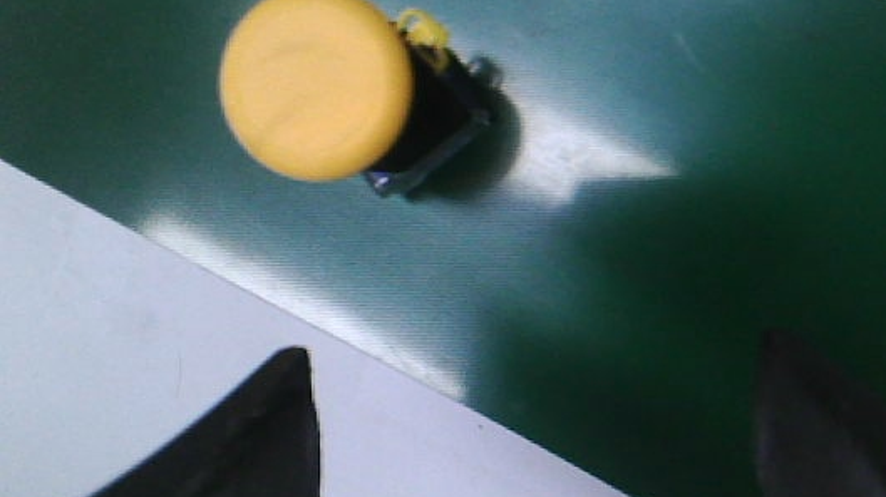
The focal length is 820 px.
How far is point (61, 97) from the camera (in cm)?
24.0
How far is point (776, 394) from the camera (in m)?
0.11
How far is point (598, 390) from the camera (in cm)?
21.8
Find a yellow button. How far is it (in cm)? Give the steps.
Position in the image: (317, 84)
Edge pixels: (220, 82), (412, 82)
Apparent size = 412 - 220 = 192 px
True size: about 3.6 cm
Depth = focal length * true size / apparent size = 820 * 3.6 / 192 = 15.4 cm
